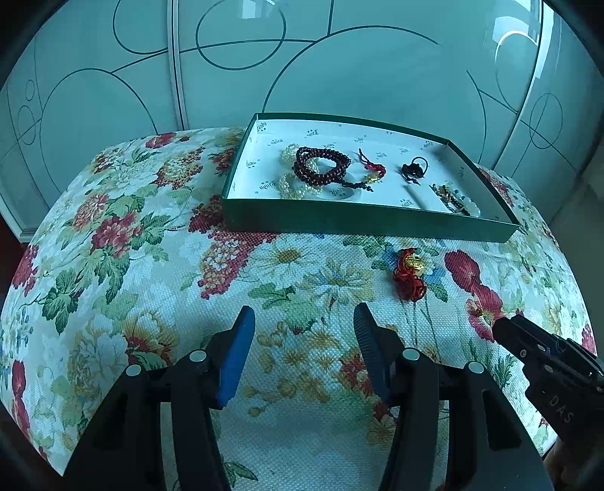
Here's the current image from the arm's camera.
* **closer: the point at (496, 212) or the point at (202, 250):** the point at (202, 250)
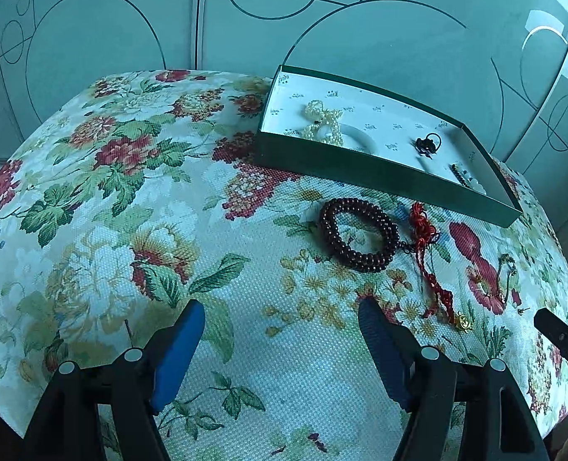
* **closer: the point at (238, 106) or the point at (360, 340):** the point at (360, 340)
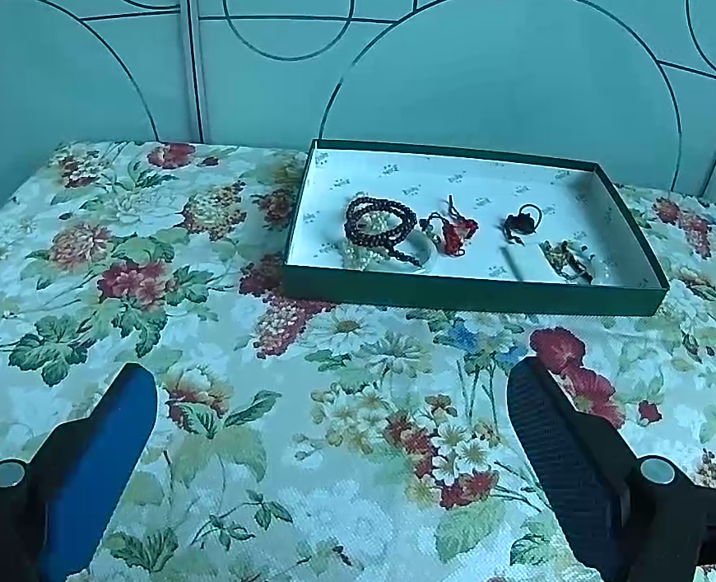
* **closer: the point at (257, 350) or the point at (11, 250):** the point at (257, 350)
